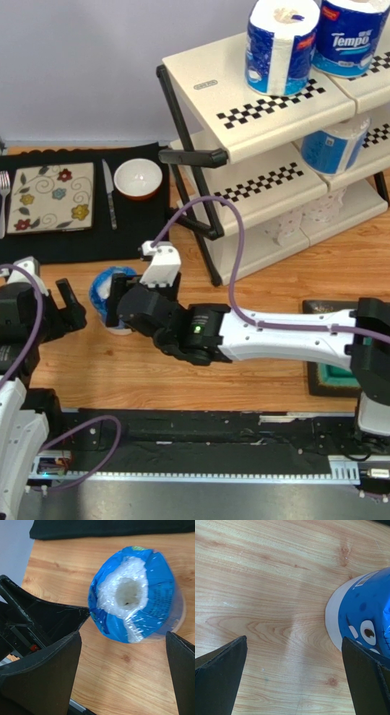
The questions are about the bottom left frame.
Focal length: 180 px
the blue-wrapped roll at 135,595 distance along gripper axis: 5.5 cm.
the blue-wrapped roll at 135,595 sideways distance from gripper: Right: 1.3 cm.
